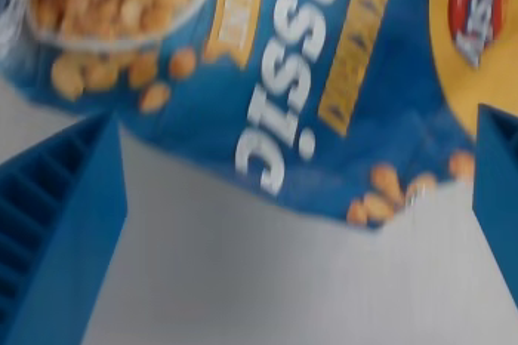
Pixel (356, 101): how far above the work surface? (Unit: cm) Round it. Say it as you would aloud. Two centimetres
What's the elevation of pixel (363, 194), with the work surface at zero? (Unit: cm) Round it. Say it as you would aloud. Three centimetres
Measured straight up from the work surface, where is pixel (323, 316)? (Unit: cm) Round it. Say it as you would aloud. Zero centimetres
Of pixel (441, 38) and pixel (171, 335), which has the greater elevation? Pixel (441, 38)
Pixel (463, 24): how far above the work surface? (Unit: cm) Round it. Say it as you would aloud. Three centimetres
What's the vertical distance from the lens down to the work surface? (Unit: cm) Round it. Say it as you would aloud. Thirty-one centimetres
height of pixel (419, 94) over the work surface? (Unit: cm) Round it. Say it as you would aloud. Three centimetres
